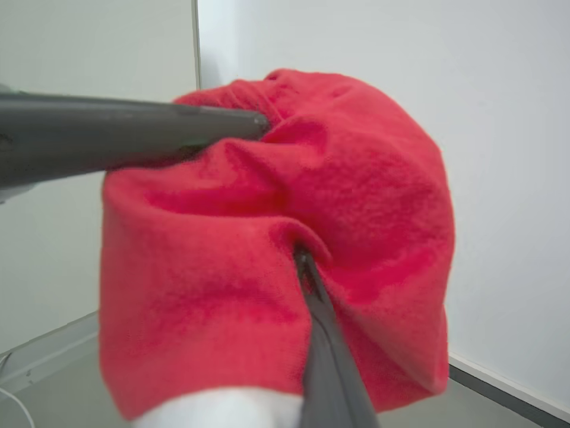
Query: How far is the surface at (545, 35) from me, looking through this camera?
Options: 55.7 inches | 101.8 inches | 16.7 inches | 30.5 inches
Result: 16.7 inches
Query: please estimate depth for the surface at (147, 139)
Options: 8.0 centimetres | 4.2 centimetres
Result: 8.0 centimetres
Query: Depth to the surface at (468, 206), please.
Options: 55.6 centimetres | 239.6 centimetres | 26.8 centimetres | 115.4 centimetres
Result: 55.6 centimetres
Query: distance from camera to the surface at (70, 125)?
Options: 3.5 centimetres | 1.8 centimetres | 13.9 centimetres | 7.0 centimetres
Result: 7.0 centimetres
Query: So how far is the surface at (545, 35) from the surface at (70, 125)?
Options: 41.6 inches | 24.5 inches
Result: 24.5 inches
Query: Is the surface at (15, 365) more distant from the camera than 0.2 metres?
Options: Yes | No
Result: Yes
